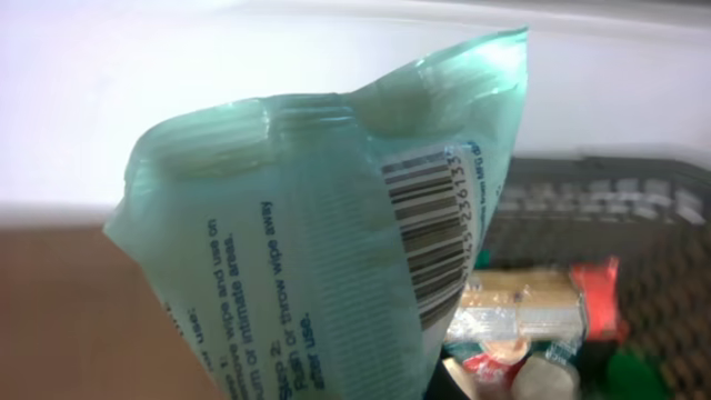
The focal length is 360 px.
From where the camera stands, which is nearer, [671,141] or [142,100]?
[142,100]

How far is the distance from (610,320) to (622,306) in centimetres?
6.1

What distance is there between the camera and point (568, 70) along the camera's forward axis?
18.57 inches

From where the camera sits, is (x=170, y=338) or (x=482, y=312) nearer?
(x=482, y=312)

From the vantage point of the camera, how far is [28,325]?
1.661 ft

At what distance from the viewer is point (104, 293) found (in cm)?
54.1

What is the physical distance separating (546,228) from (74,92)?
58.0cm

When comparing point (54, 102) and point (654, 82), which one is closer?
point (54, 102)

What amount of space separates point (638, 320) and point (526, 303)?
0.517 ft

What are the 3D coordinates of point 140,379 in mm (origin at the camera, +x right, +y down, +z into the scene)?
(-288, 235, 471)

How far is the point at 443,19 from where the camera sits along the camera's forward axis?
0.391 meters

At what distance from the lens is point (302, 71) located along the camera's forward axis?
41.4cm

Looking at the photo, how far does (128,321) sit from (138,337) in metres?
0.031

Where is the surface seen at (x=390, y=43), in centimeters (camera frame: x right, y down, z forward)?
(3.5, -17.6, 40.2)

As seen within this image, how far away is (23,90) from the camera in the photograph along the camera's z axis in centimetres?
39.6

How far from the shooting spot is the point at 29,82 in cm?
39.1

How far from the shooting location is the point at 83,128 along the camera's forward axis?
438 mm

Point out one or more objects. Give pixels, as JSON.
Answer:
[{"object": "teal packet", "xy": [323, 245]}]
